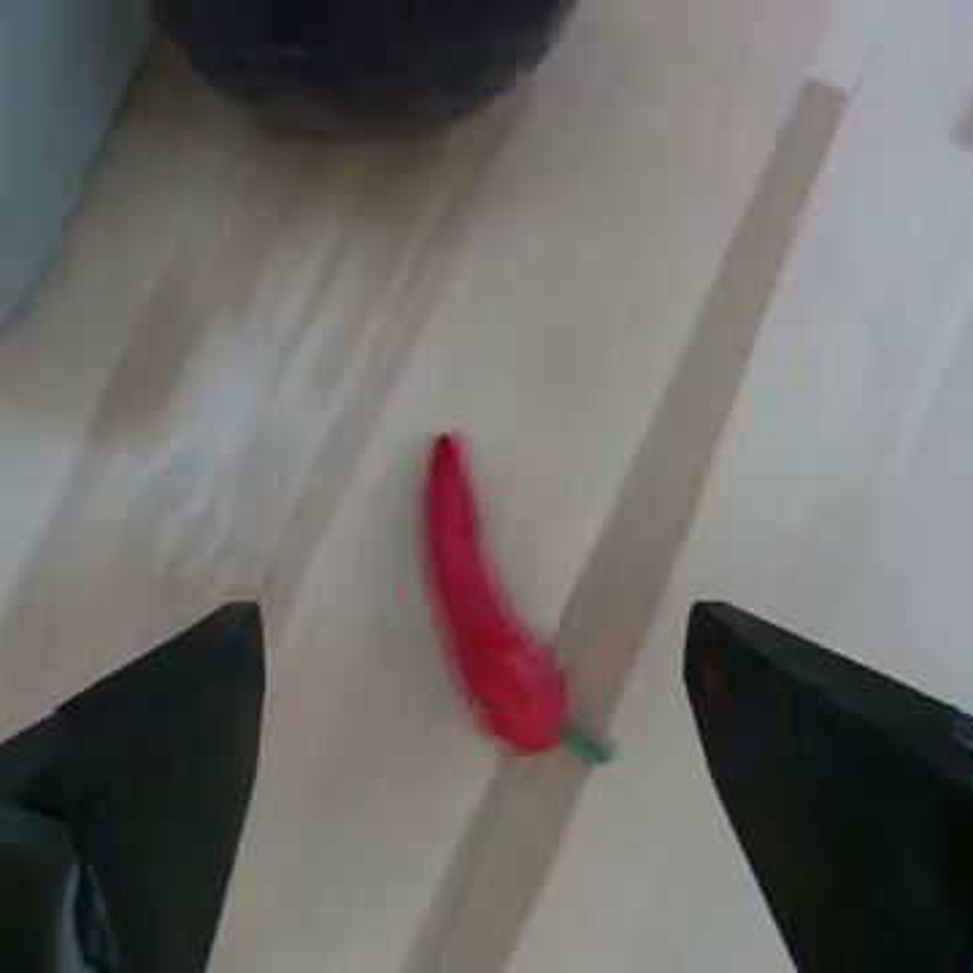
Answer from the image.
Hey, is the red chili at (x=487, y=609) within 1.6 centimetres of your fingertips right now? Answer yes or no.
no
